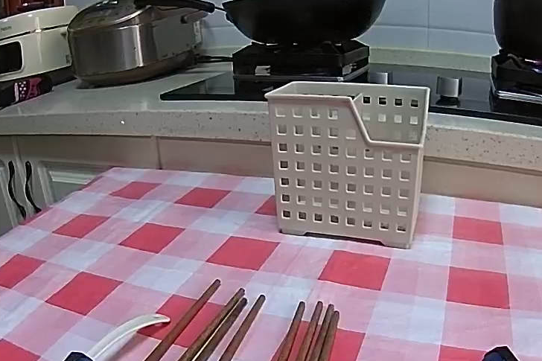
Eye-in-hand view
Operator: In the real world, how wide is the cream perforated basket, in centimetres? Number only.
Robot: 14.2
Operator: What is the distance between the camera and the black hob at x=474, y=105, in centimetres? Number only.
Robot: 59.1
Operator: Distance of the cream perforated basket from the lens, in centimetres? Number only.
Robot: 41.7
